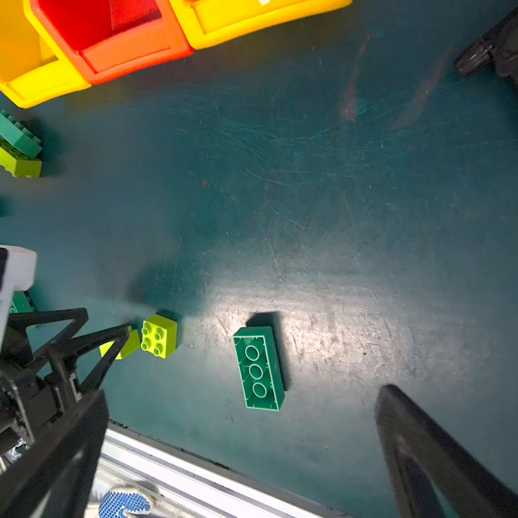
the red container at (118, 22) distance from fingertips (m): 0.341
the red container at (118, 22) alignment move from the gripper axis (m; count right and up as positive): [-0.109, 0.138]
